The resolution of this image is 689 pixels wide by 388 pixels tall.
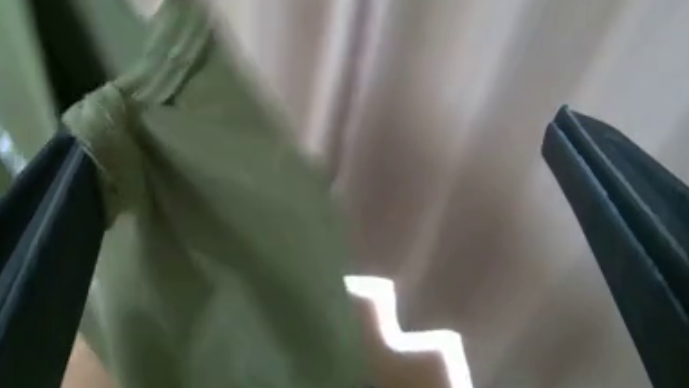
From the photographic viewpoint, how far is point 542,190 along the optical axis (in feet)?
2.64

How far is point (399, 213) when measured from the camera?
1.03 metres

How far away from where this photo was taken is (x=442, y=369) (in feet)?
3.66

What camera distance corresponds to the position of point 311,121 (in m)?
1.00

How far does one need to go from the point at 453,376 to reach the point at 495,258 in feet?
0.94

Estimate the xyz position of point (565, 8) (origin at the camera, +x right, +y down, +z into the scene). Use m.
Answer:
(0.235, -0.199, 0.631)

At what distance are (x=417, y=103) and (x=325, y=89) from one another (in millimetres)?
165

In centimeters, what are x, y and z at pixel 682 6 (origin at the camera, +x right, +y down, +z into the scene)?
(31.9, -17.8, 56.5)

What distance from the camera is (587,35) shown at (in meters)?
0.64

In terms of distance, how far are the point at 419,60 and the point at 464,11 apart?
8.8cm

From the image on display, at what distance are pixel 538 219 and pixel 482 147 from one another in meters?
0.13

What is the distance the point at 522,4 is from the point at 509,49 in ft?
0.20

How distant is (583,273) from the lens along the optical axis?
85.4 cm

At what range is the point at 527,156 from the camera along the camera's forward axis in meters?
0.78

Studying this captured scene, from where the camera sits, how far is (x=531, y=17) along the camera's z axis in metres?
0.66

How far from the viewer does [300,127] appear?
1020 millimetres

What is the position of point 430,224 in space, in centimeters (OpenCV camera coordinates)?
(14.2, 5.1, 100.9)
